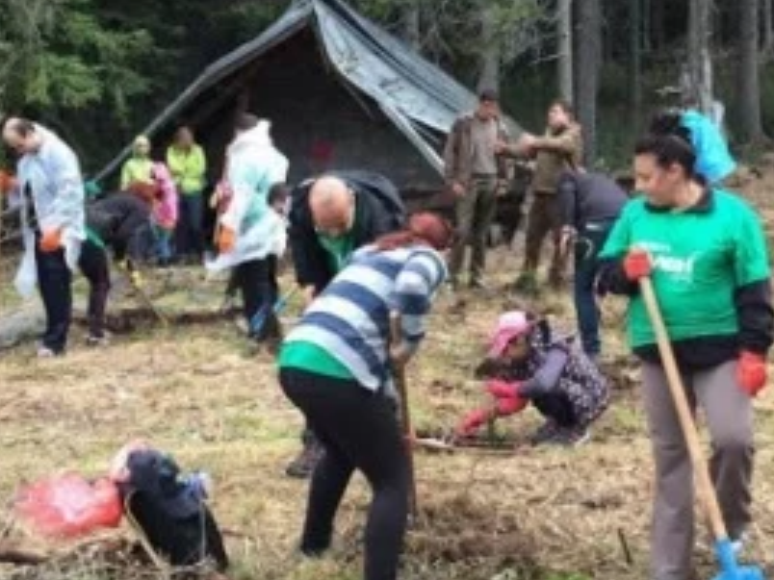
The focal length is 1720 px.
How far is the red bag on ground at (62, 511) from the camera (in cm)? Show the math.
Edges: (19, 519), (120, 494)
True span ~ 34.7 cm
Apparent span = sqrt((120 - 19)**2 + (519 - 494)**2) = 104 px
Distance = focal length * true span / apparent span = 1720 * 34.7 / 104 = 573.9 cm
